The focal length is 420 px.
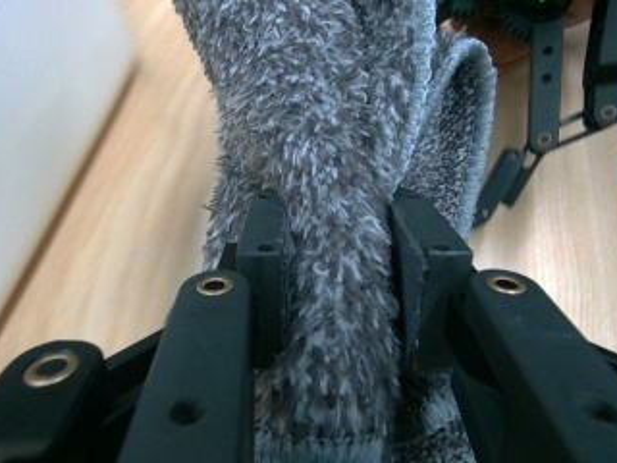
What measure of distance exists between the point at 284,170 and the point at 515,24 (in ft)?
0.45

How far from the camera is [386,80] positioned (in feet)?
0.35

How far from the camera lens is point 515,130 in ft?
0.76

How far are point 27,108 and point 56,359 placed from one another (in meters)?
0.16

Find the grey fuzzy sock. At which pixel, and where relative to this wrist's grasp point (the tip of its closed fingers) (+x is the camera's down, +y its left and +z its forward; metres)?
(332, 145), offset (-0.016, -0.001, -0.008)

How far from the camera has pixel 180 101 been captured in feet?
0.84

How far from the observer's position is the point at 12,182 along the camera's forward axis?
17.6 centimetres

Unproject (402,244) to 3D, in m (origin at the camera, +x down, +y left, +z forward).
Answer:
(0.003, -0.020, 0.090)

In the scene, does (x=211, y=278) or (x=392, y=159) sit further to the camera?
(x=392, y=159)

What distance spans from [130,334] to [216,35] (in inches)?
5.01

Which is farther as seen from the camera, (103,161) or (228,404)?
(103,161)

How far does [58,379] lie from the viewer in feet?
0.19

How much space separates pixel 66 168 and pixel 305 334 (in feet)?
0.60

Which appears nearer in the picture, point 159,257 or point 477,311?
point 477,311

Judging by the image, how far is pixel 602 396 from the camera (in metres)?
0.05

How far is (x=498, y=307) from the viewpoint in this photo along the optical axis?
68 millimetres

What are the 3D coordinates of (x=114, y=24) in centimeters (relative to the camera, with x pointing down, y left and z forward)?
(-11.7, 10.9, 23.3)

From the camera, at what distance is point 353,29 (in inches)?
4.62
